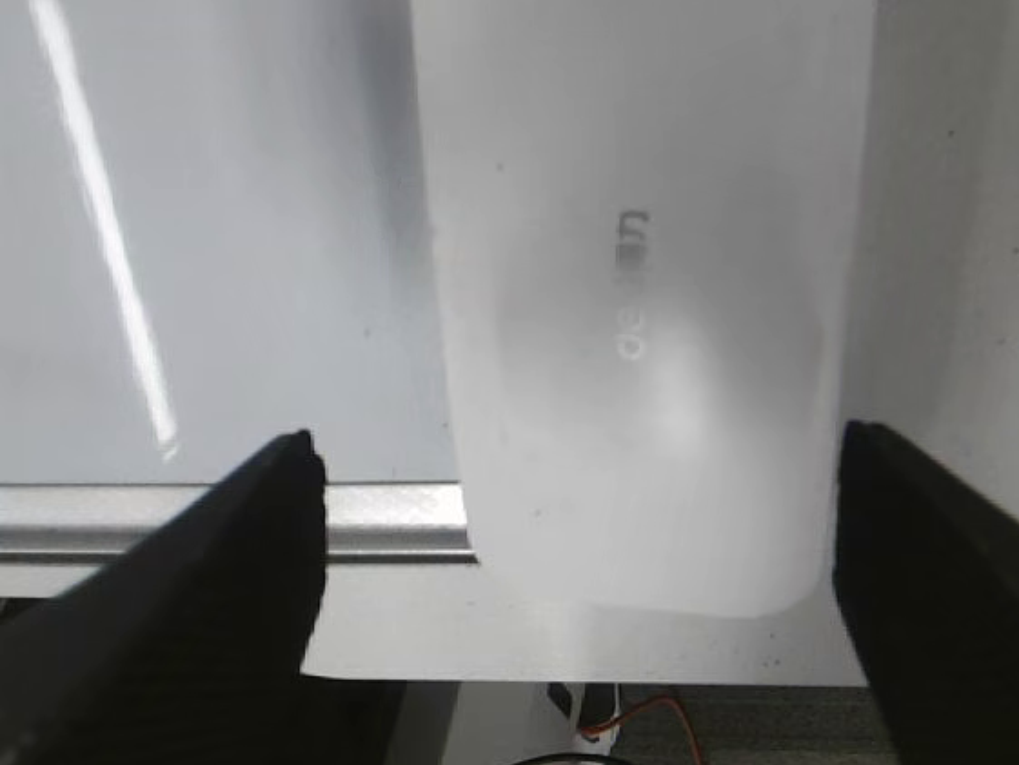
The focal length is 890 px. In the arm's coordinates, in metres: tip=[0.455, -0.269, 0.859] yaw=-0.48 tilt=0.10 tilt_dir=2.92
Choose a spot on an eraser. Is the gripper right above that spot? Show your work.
Eraser: at (636, 173)
Where the gripper would land: (591, 367)
Error right in the picture ≈ 0.007 m
Error up in the picture ≈ 0.034 m
Picture right, in the arm's axes = (cos(yaw), sin(yaw)) = (cos(-0.48), sin(-0.48)) = (0.887, -0.462)
Picture up, in the arm's axes = (-sin(yaw), cos(yaw)) = (0.462, 0.887)
Move = error right · picture right + error up · picture up = 0.007 · (0.887, -0.462) + 0.034 · (0.462, 0.887) = (0.022, 0.027) m
Target = tip + move = (0.455, -0.269) + (0.022, 0.027) = (0.477, -0.242) m
Distance to move = √(0.022² + 0.027²) = 0.035 m
Lined up (within 0.02 m)? 0.035 ≥ 0.02, so no
